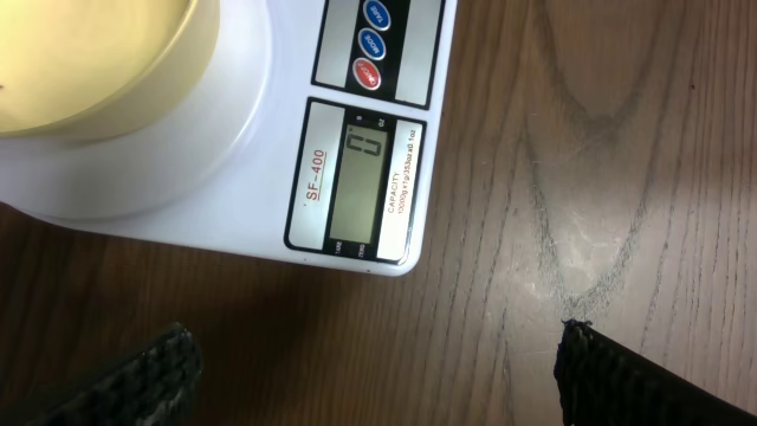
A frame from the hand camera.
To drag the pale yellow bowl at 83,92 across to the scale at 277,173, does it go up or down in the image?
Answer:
down
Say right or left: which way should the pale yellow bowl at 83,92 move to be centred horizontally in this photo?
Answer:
right
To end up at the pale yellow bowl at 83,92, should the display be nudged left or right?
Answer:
left
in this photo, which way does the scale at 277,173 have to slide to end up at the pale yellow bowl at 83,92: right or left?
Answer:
left
